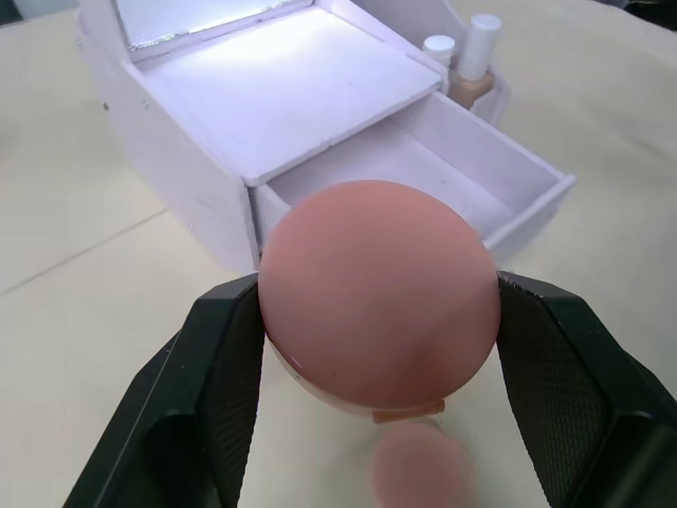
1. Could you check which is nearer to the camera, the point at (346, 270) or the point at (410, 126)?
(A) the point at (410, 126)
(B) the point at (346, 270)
B
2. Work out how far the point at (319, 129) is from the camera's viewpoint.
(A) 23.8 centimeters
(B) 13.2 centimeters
A
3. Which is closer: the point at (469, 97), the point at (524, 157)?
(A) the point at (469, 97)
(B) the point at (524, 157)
B
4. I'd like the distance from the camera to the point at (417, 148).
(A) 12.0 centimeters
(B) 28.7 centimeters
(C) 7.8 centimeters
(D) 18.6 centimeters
B
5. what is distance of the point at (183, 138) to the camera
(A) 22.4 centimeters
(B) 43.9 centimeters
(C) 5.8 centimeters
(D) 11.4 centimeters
A
